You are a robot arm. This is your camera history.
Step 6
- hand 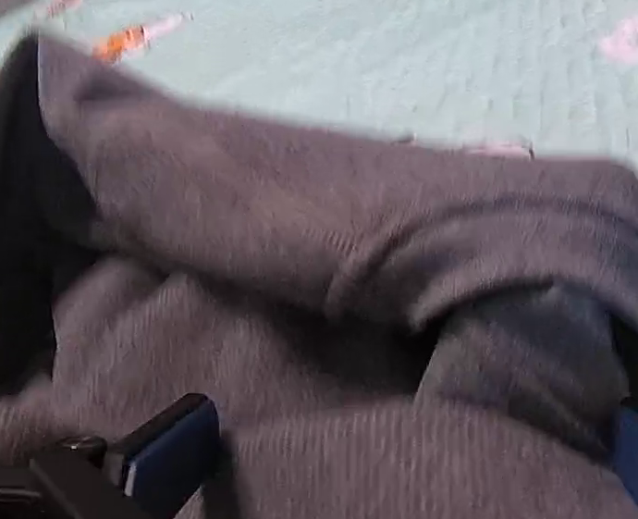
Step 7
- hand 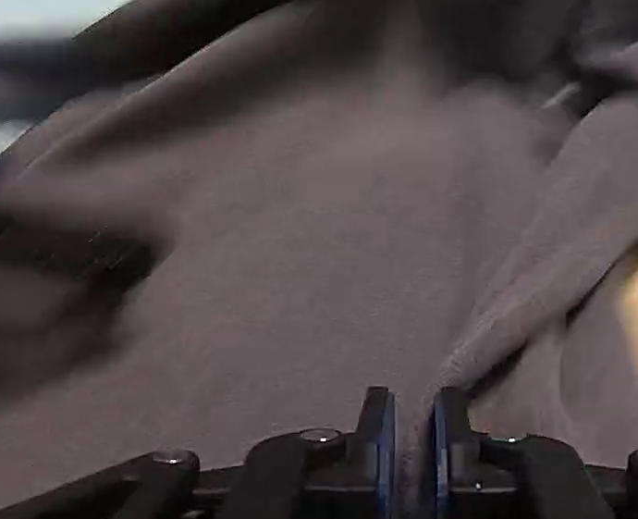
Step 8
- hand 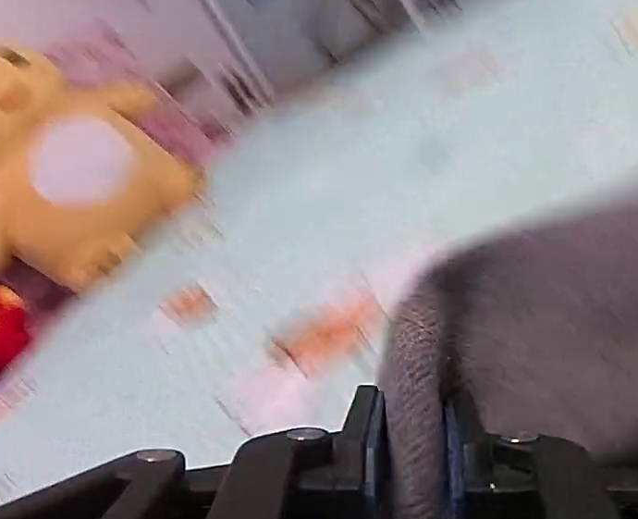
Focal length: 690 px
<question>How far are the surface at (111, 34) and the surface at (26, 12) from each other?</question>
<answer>Approximately 304 millimeters.</answer>
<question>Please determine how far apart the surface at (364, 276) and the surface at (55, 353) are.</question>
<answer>665 millimeters</answer>
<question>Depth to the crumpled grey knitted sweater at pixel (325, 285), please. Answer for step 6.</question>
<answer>Estimated at 128 millimeters.</answer>
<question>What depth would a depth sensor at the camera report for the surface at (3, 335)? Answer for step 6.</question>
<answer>It's roughly 221 millimeters from the lens.</answer>
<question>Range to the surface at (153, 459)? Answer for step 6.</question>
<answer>105 millimeters, roughly.</answer>
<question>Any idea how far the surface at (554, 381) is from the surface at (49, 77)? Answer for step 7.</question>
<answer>Around 326 millimeters, point to point.</answer>
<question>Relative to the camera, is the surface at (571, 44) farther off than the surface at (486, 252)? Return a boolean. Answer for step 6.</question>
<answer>true</answer>
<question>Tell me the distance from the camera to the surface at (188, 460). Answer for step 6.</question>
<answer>It's about 117 millimeters away.</answer>
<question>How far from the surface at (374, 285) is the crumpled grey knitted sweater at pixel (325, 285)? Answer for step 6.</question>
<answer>roughly 10 millimeters</answer>
